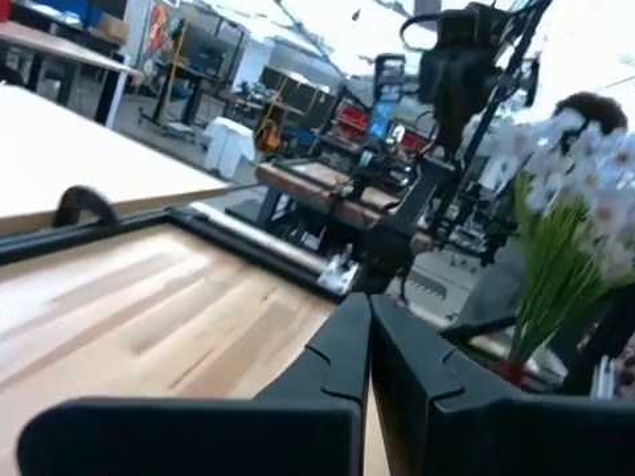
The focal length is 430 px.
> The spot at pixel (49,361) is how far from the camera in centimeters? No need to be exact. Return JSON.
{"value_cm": 36}
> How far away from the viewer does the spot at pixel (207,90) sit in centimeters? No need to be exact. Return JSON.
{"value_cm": 508}
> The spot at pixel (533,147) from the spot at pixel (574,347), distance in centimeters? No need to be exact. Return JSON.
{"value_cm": 44}
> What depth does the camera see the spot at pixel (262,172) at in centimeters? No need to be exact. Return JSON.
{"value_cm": 177}
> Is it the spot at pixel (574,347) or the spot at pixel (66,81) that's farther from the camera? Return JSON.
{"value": "spot at pixel (66,81)"}
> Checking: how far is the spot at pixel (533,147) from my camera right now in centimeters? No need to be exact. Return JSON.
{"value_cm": 37}
